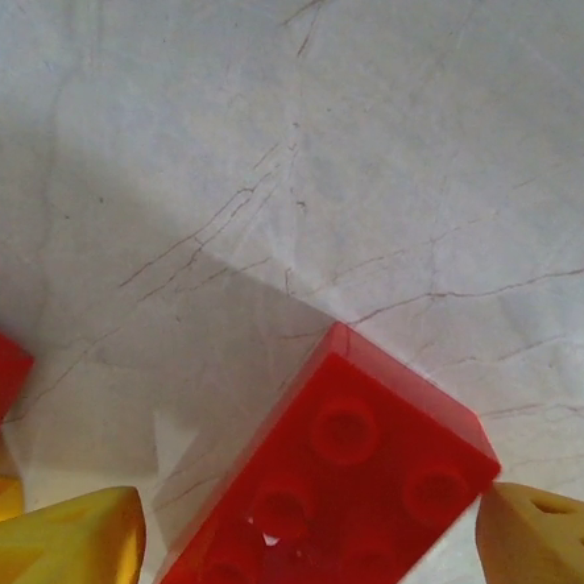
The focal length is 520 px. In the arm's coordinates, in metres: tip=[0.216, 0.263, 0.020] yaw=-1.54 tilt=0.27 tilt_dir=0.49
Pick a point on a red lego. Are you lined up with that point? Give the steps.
Red lego: pixel (369, 460)
Where the gripper would land: (309, 513)
Error right in the picture ~ 0.011 m
Error up in the picture ~ 0.018 m
Picture right, in the arm's axes = (cos(yaw), sin(yaw)) = (cos(-1.54), sin(-1.54)) = (0.031, -1.000)
Picture up, in the arm's axes = (-sin(yaw), cos(yaw)) = (1.000, 0.031)
Move = error right * picture right + error up * picture up = 0.011 * (0.031, -1.000) + 0.018 * (1.000, 0.031) = (0.018, -0.010) m
Goal = tip + move = (0.216, 0.263) + (0.018, -0.010) = (0.234, 0.253) m
Length of the move = sqrt(0.018**2 + (-0.010)**2) = 0.021 m
Lined up (within 0.02 m)? 0.021 >= 0.02, so no
